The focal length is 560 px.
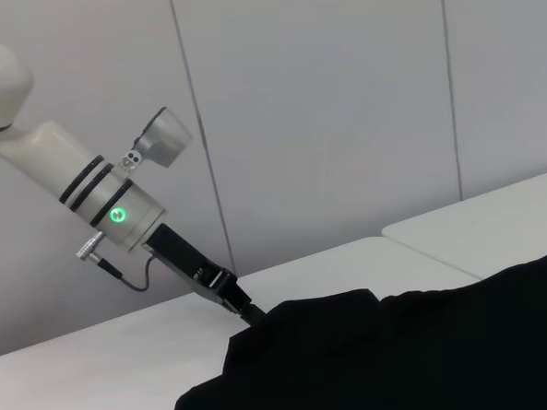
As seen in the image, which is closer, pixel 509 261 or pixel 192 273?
pixel 192 273

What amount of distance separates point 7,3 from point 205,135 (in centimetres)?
28.3

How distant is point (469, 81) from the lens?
88.9cm

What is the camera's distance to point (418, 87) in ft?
2.84

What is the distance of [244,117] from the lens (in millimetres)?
796

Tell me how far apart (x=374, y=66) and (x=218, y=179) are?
28.8cm

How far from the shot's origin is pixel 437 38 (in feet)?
2.79

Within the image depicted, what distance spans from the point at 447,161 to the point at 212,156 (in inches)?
15.45

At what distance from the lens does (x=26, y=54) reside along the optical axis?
694 millimetres

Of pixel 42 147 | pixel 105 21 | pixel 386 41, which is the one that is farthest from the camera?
pixel 386 41

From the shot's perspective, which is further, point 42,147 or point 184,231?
point 184,231

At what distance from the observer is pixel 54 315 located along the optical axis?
784mm

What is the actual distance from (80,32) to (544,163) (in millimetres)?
778

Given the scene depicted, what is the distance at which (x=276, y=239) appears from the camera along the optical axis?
0.86 meters

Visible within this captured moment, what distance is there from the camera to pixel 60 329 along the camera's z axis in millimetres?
789

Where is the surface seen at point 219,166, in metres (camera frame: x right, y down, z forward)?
(-0.077, -0.056, 0.804)

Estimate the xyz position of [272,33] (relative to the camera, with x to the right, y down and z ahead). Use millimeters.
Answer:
(-1, -237, 775)

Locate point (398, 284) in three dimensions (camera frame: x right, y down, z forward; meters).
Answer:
(0.149, 0.095, 0.663)

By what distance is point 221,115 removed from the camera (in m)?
0.79

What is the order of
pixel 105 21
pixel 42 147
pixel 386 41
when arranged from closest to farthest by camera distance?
pixel 42 147 < pixel 105 21 < pixel 386 41

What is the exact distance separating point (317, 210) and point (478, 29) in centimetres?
37.4

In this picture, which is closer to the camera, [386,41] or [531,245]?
[531,245]

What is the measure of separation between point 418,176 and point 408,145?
0.06 m
